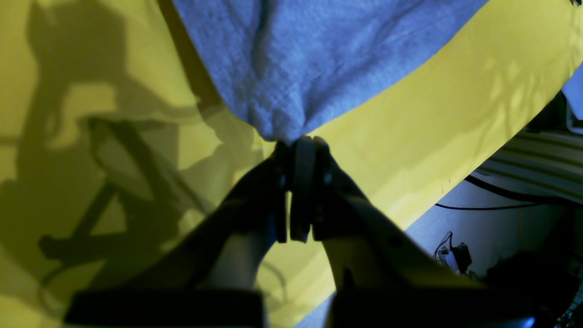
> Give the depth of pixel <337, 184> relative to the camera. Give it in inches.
Approx. 4 inches
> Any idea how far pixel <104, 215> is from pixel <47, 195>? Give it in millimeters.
Approx. 31 millimeters
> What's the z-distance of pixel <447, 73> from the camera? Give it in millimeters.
Approx. 233 millimeters
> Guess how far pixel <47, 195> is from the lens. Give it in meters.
Approx. 0.14 meters
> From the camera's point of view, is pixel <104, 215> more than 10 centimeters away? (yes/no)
Yes
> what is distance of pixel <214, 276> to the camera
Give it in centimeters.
Approx. 6 centimeters
